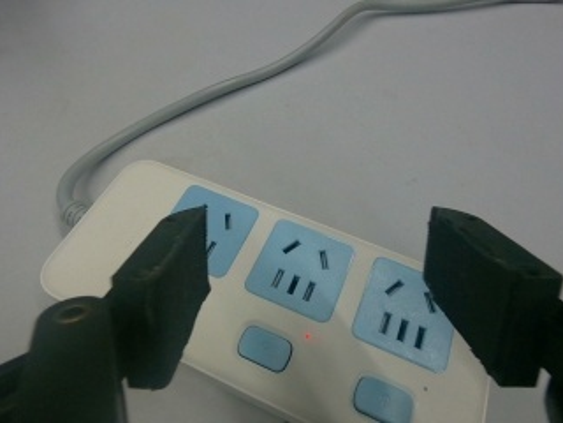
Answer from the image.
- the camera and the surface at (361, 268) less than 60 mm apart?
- no
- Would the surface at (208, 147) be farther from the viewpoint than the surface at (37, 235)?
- yes
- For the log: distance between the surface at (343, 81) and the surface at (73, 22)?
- 205 mm
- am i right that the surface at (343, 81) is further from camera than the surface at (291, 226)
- yes
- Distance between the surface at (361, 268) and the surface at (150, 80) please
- 187 mm
